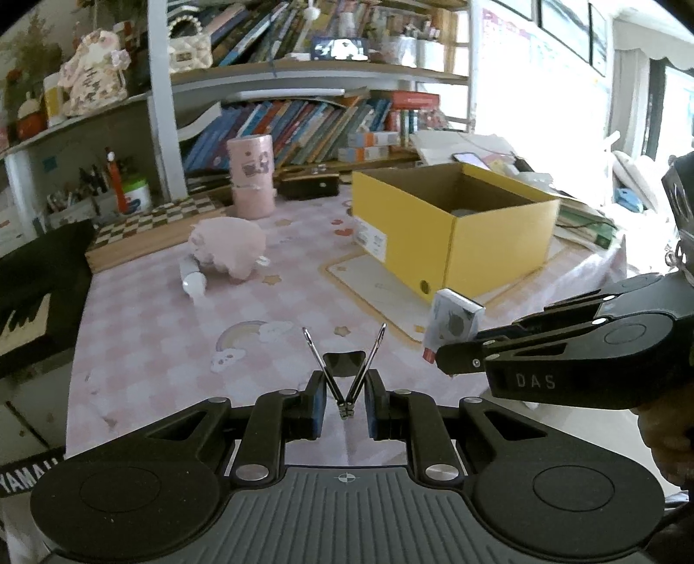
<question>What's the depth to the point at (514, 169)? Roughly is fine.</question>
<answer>About 29 in.</answer>
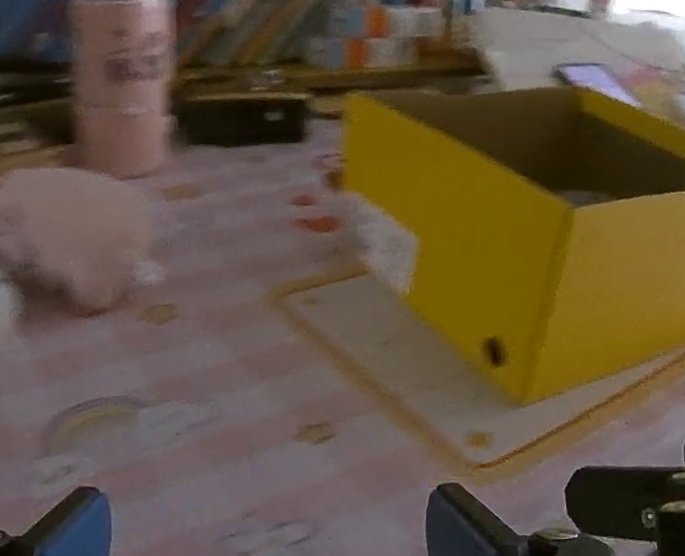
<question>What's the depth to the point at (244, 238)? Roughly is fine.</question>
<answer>About 22 in.</answer>
